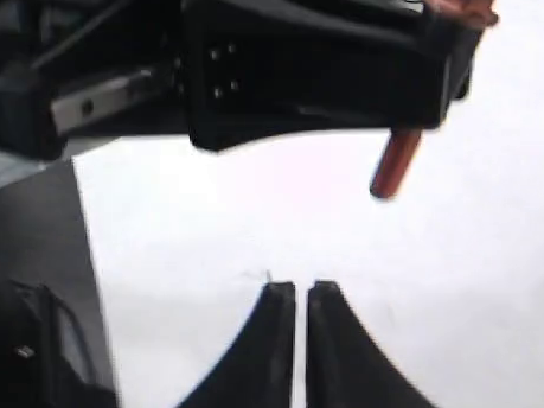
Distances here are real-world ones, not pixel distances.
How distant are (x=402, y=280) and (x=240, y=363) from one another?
1.051 ft

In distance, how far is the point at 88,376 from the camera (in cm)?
40.5

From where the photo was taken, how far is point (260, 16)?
0.149 meters

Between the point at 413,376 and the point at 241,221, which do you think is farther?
the point at 241,221

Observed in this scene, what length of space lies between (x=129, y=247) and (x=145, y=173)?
105mm

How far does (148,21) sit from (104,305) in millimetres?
323

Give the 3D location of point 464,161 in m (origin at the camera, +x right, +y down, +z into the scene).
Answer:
(0.159, -0.035, 0.474)

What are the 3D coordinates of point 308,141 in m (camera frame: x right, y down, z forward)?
(0.035, -0.060, 0.550)

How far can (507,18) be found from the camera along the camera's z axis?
0.636 m

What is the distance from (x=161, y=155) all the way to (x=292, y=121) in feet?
1.448

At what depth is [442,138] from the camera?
0.505 m

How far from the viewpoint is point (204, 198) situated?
1.715 feet

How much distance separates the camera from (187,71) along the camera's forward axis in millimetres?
164

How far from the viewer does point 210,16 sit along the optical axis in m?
0.152

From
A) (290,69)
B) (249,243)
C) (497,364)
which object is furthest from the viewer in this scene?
(249,243)

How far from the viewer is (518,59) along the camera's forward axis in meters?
0.570

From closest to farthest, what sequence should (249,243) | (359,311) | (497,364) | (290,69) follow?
(290,69) → (497,364) → (359,311) → (249,243)

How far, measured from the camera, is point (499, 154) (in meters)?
0.470

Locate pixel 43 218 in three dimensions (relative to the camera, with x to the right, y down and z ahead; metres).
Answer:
(-0.215, 0.013, 0.560)

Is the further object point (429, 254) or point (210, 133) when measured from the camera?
point (429, 254)

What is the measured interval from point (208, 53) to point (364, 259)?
28.7 cm

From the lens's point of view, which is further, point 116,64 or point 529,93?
point 529,93
